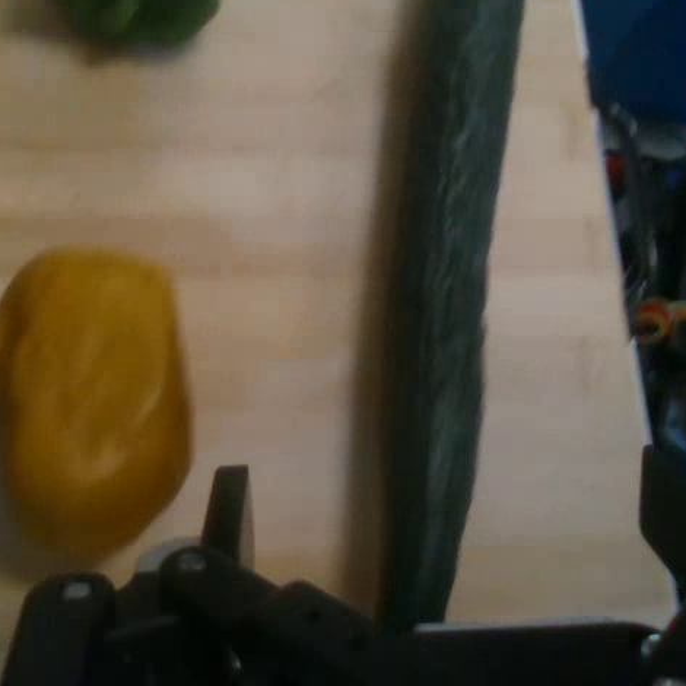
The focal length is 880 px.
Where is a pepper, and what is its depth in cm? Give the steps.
Location: (164, 15)
Opposite edges: (66, 15), (213, 15)
Apparent size = 213 - 66 = 147 px
Physical size ≈ 5.4 cm
Depth = focal length × physical size / apparent size = 880 × 5.4 / 147 = 32.3 cm
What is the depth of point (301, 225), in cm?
32.8
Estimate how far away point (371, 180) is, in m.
0.34
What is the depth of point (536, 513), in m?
0.31
